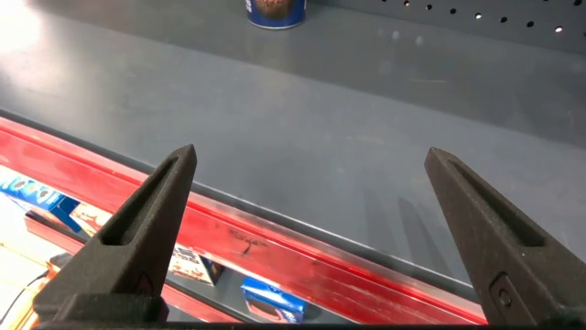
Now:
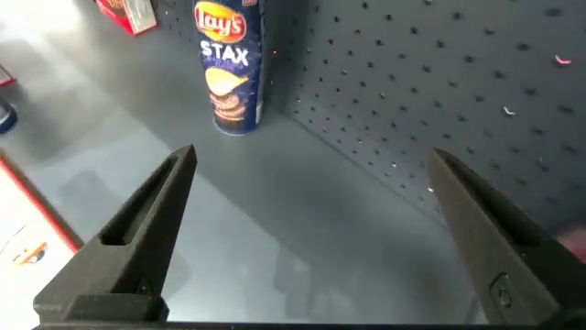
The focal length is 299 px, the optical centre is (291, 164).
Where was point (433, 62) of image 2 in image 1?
out of view
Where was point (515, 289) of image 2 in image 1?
on the gripper
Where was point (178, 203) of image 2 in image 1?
on the gripper
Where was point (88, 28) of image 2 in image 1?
out of view
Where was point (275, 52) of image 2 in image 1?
out of view
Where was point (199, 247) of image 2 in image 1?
[270, 125]
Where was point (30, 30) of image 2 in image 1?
out of view
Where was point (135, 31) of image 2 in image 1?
out of view
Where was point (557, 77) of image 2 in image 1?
out of view
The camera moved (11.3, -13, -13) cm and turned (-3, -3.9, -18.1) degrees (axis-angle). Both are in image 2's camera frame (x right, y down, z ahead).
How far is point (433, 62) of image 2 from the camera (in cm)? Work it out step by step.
Same point in image 1: out of view, so can't triangulate
Depth ~ 26.1 cm
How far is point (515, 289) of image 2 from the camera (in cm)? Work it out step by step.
Same point in image 1: it moves with the camera, so can't triangulate
Depth ~ 7.2 cm
